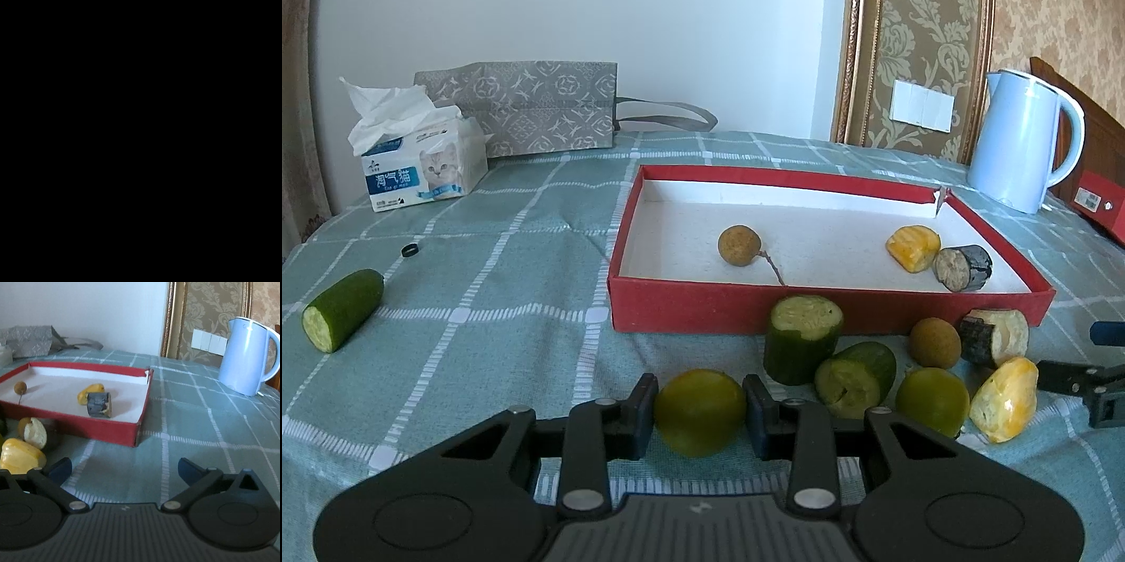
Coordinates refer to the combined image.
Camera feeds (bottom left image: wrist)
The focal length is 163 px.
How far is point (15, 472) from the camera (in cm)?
12.4
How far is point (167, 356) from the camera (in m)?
0.652
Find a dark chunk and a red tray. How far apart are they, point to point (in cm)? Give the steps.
Dark chunk: pixel (99, 404), depth ≈ 20.9 cm
Red tray: pixel (95, 427), depth ≈ 17.6 cm
Difference in the image plane ≈ 2.7 cm
Depth difference = 20.9 - 17.6 = 3.3 cm
Total distance = sqrt(difference in the image plane^2 + depth difference^2) = sqrt(2.7^2 + 3.3^2) = 4.3 cm
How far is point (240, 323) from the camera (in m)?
0.316
